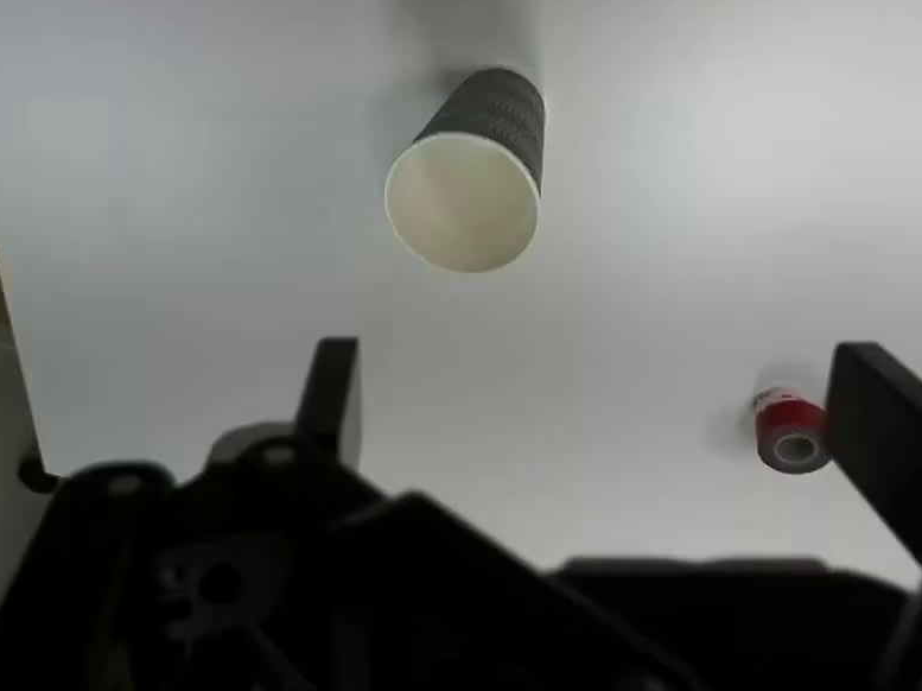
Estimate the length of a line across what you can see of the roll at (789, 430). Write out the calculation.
Actual span ≈ 6.6 cm
Edges: (784, 386), (795, 473)
Span in pixels = sqrt((795 - 784)^2 + (473 - 386)^2) = 88 px
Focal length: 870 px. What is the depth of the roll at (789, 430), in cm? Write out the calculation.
Distance from the camera = focal length * actual span / span in pixels = 870 * 6.6 / 88 = 65.2 cm
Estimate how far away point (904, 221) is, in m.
0.566
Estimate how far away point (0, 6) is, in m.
0.615
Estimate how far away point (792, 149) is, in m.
0.555
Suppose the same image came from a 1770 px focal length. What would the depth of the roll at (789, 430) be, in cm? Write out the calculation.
Distance from the camera = focal length * actual span / span in pixels = 1770 * 6.6 / 88 = 132.8 cm
